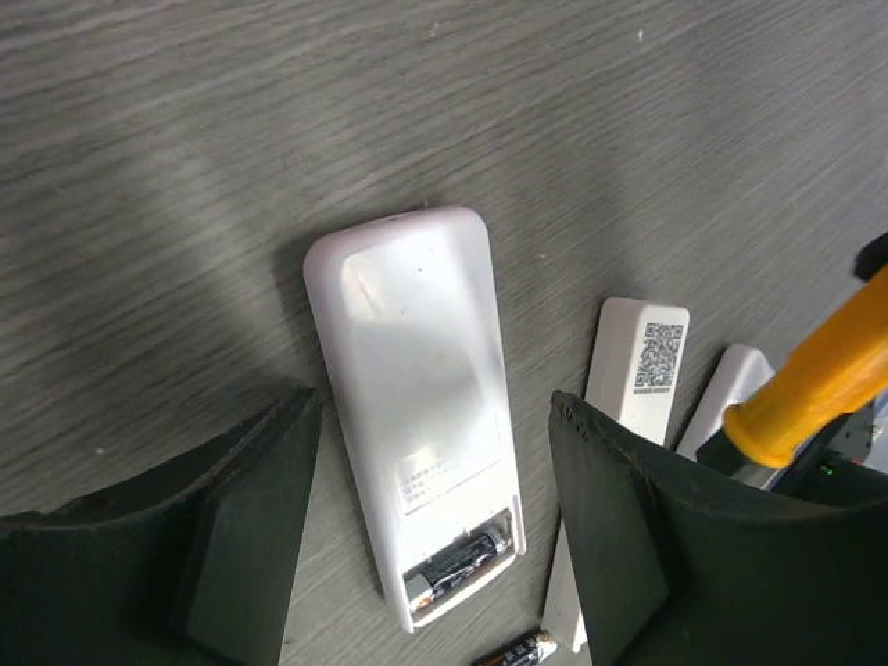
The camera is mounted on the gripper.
Operator: Which object has the larger distance to the gripper's fingertips, the QR code or the white remote control?
Robot: the QR code
Operator: In the photo, is the QR code right or left of the dark battery?
Robot: right
Operator: Moving the white remote control toward the dark battery: up or down, as seen in the picture?
Robot: down
